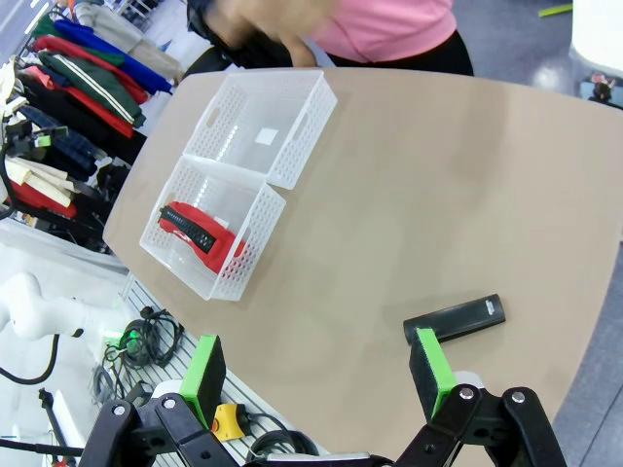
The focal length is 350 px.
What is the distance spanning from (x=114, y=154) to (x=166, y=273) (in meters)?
1.50

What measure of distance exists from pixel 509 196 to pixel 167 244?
2.191 ft

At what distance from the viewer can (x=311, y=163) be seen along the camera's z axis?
604mm

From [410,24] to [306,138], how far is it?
32.4 cm

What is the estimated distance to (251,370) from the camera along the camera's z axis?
1.758ft

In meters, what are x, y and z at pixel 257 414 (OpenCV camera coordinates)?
(-0.111, 0.355, 0.656)

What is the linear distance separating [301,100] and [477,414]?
0.68 meters

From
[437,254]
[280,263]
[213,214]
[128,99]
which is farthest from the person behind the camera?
[128,99]

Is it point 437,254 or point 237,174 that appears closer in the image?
point 437,254

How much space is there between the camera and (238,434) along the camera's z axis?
24.44 inches

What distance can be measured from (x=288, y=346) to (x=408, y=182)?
0.981 ft

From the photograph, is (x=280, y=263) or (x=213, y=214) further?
(x=213, y=214)

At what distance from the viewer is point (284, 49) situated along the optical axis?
2017mm

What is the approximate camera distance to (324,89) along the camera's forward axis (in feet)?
1.90

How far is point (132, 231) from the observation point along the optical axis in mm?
889

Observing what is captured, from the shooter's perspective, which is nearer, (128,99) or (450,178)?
(450,178)

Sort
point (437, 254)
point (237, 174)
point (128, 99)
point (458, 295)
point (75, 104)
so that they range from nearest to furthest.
point (458, 295), point (437, 254), point (237, 174), point (75, 104), point (128, 99)

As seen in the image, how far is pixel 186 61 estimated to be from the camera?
3.57 meters

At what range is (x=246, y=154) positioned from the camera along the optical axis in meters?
0.71

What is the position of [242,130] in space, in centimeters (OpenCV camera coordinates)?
(-15.2, -24.2, 74.3)

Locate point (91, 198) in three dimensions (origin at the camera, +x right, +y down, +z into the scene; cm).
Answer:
(-188.6, -35.8, 260.1)

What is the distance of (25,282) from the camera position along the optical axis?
2.426 ft

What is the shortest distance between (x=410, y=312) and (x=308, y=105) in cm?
36.4
